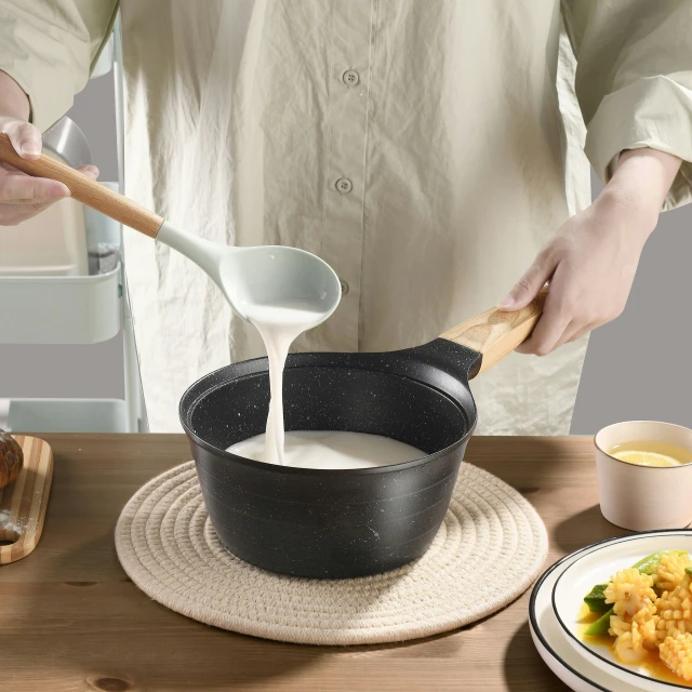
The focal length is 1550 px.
Tip to tip, the woven round placemat measures about 27.1 cm.
In camera coordinates, the woven round placemat has a depth of 97.3 cm.
